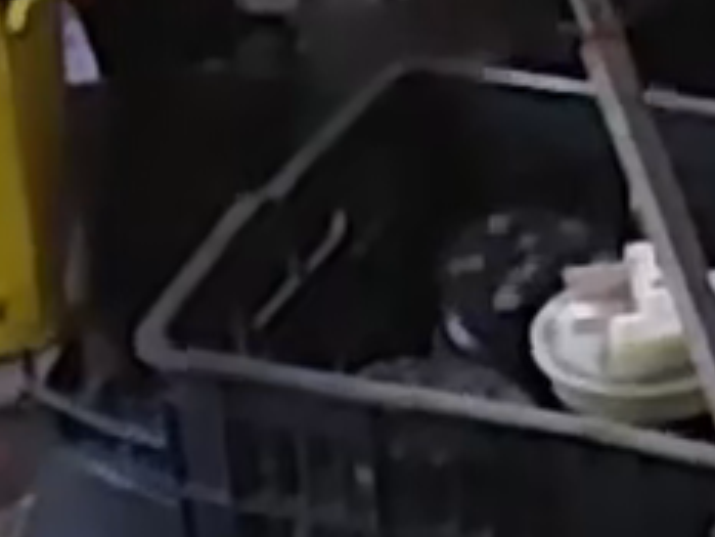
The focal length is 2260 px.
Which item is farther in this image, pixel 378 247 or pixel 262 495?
pixel 378 247

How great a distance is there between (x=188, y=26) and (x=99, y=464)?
47.2 cm

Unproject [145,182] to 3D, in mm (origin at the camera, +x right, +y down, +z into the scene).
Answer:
(-160, -65, 1714)

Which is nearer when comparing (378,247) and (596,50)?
(596,50)

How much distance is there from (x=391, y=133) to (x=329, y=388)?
0.288 meters

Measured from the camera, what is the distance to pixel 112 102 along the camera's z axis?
170.7cm

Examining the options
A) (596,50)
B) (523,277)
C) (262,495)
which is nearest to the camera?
(596,50)

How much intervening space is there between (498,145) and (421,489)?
0.999ft

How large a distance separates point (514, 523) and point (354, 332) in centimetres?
29.3

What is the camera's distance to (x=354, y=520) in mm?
1124

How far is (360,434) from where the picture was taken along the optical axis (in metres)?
1.095

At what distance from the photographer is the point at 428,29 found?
4.739 ft

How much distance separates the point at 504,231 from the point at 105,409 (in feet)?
0.835

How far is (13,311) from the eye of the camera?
139.4 centimetres

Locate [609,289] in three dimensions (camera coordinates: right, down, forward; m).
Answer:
(0.134, 0.011, 1.202)

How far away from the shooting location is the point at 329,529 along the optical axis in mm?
1135

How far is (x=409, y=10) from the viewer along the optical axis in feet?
4.736

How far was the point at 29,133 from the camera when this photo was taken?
4.515 feet

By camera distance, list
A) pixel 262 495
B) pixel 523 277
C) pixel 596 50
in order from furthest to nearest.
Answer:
pixel 523 277 → pixel 262 495 → pixel 596 50

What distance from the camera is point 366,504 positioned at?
1.115 m

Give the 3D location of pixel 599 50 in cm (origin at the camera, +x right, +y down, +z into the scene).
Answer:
(9.9, -8.9, 91.9)

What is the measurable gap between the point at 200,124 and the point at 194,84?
3.0cm
